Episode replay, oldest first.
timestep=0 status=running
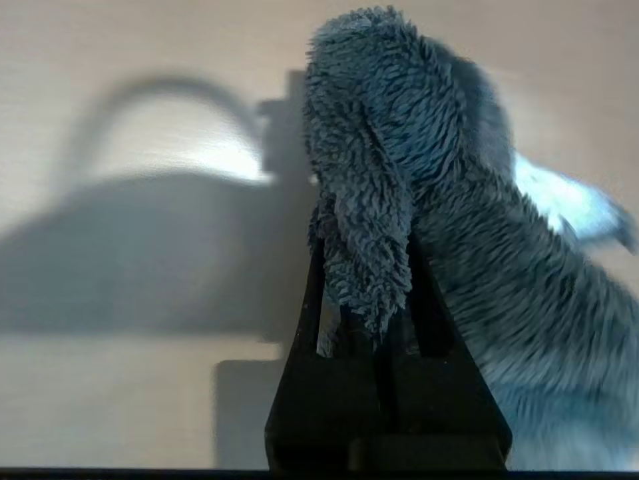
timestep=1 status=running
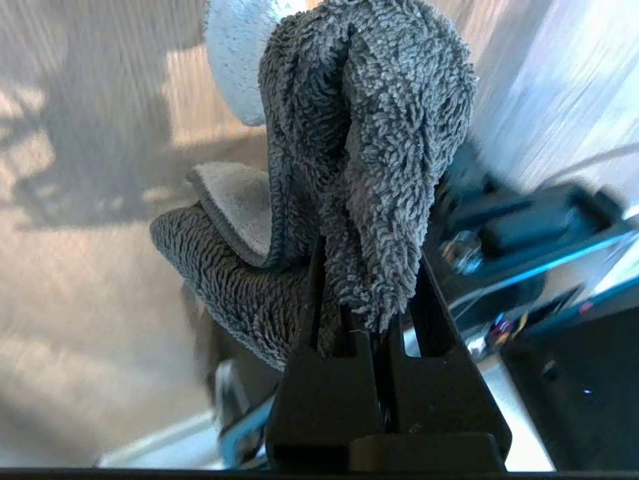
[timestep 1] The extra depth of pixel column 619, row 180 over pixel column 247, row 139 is 514 millimetres.
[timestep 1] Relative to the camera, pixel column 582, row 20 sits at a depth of 528 millimetres.
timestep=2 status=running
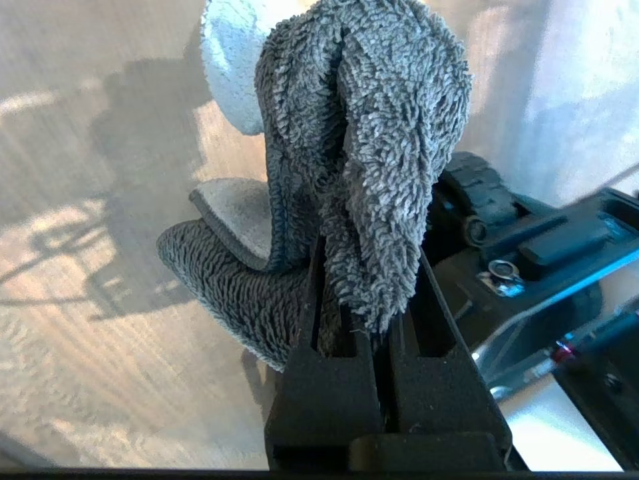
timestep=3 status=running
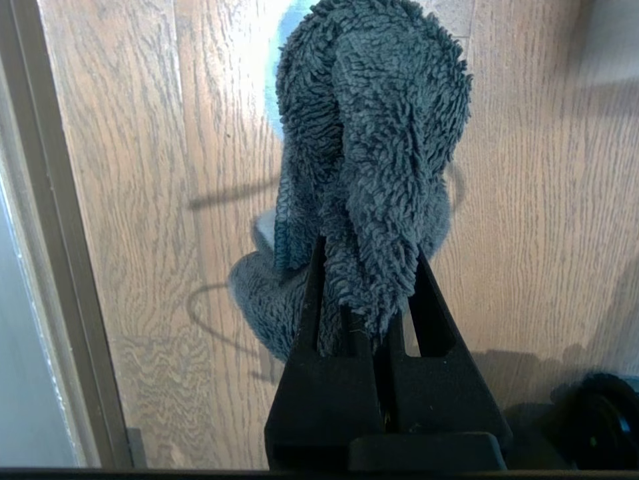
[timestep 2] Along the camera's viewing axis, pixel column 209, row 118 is 388 millimetres out.
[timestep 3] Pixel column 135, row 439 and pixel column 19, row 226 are 329 millimetres apart.
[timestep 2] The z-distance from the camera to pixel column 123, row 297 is 456 millimetres.
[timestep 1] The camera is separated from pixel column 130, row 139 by 389 millimetres.
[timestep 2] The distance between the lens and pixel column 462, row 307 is 338 millimetres.
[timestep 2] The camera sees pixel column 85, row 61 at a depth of 320 millimetres.
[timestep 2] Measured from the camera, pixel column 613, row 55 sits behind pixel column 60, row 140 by 250 millimetres.
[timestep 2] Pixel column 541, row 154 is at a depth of 650 millimetres.
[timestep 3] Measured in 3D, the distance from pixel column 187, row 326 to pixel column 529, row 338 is 387 millimetres.
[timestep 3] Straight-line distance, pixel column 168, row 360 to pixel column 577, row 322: 465 millimetres.
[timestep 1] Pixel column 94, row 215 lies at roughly 434 millimetres from the camera.
